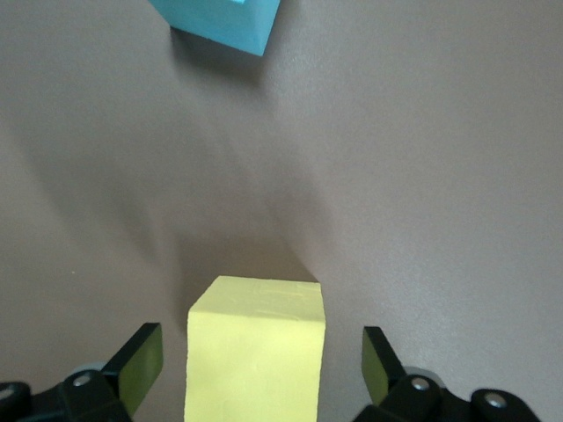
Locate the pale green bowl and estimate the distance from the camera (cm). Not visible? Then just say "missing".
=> missing
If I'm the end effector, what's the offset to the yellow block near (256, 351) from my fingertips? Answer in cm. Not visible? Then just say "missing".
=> 0.3 to the left / 0.1 down / 0.6 back
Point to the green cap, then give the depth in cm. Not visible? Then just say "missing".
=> missing
